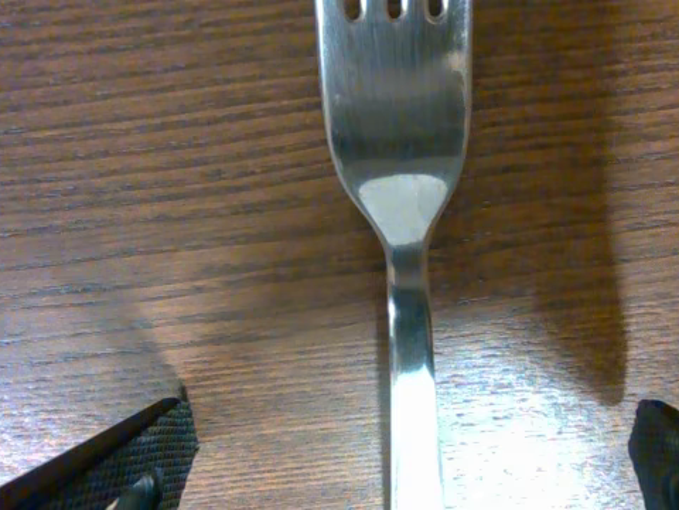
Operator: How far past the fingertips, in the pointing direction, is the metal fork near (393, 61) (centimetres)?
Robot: 1.0 centimetres
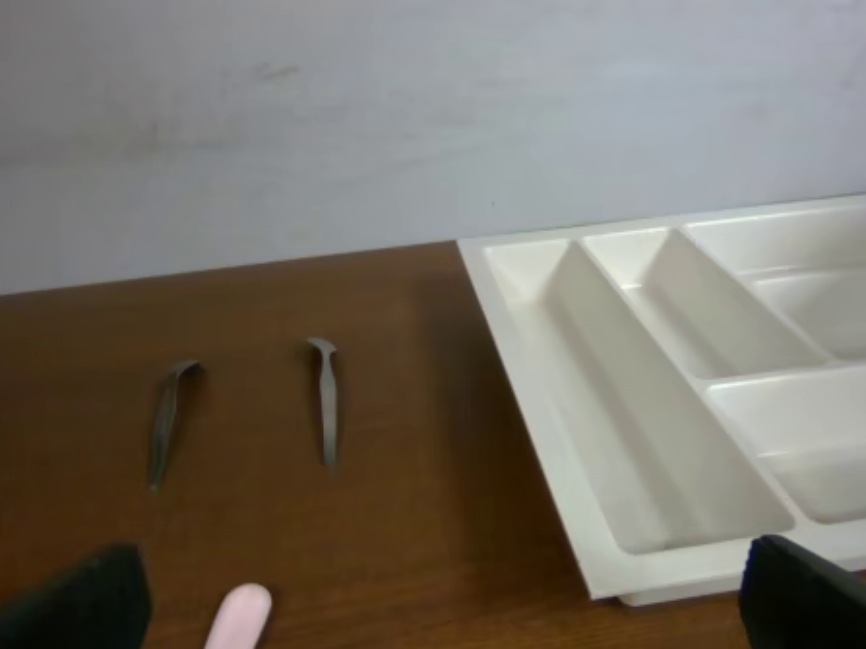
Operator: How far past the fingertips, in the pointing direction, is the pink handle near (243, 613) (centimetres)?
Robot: 12.5 centimetres
